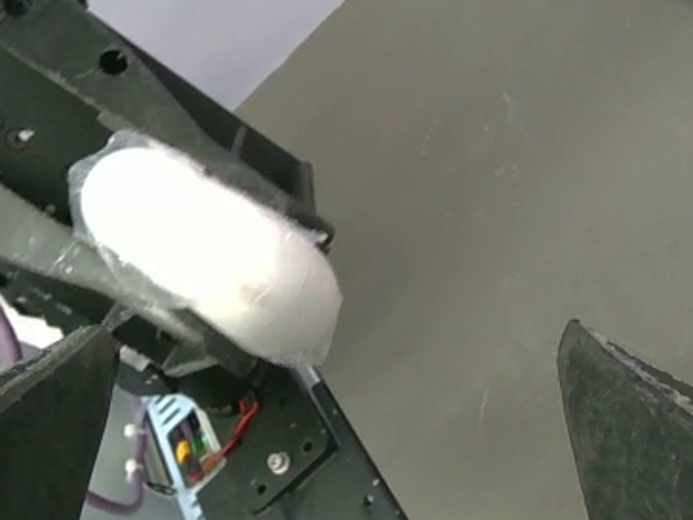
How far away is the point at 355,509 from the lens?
43.4 cm

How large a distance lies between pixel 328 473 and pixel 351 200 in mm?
200

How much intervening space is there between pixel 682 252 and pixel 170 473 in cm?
36.4

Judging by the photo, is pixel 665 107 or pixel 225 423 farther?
pixel 225 423

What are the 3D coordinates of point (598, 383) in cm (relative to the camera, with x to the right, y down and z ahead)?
(4.3, 2.1, 12.7)

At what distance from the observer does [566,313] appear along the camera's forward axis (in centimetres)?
41.8

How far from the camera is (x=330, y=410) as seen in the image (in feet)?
1.56

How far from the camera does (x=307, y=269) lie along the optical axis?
0.455 ft

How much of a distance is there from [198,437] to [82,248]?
372mm

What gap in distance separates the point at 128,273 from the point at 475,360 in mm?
308

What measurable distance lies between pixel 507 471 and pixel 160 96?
0.29 meters

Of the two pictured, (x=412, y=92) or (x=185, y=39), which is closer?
(x=412, y=92)

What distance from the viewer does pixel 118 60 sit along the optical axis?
0.648ft

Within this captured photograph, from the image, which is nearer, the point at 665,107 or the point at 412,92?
the point at 665,107

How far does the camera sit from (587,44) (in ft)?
1.63

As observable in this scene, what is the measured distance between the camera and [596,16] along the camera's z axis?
19.77 inches

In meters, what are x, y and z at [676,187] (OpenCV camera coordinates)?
(0.186, -0.041, 0.415)

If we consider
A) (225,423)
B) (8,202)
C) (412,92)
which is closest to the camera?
(8,202)

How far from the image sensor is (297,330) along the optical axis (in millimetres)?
140

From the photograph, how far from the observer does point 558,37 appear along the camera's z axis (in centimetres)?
51.3

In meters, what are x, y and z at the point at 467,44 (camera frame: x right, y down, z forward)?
(0.092, -0.163, 0.560)

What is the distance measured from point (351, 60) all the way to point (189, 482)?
1.182ft

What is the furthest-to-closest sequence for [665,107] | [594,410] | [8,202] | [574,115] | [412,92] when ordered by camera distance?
[412,92]
[574,115]
[665,107]
[8,202]
[594,410]
